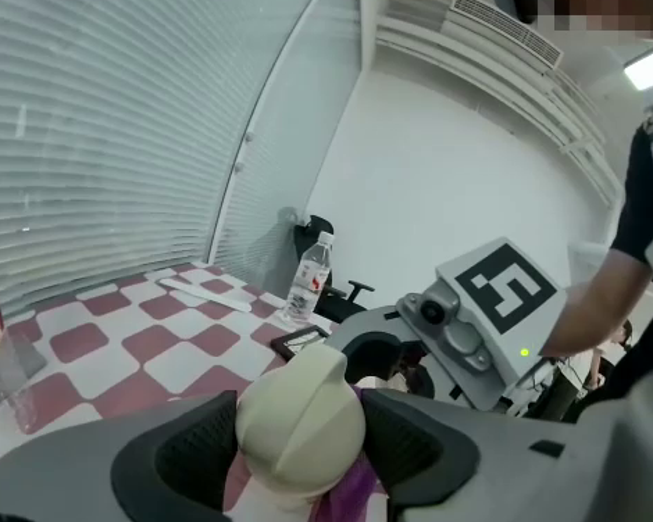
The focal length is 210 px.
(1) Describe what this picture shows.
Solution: A gripper's dark jaws hold a rounded cream-coloured object above a red and white tabletop, with a bottle, window blinds and part of a person nearby.
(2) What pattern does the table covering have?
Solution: A checked pattern
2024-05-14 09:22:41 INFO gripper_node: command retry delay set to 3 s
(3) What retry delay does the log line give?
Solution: The log line gives a retry delay of 3 s.
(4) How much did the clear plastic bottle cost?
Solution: Can't tell from the photo
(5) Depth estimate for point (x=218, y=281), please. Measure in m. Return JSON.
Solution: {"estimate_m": 0.54}
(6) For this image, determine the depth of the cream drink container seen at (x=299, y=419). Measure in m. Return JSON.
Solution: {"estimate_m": 0.06}
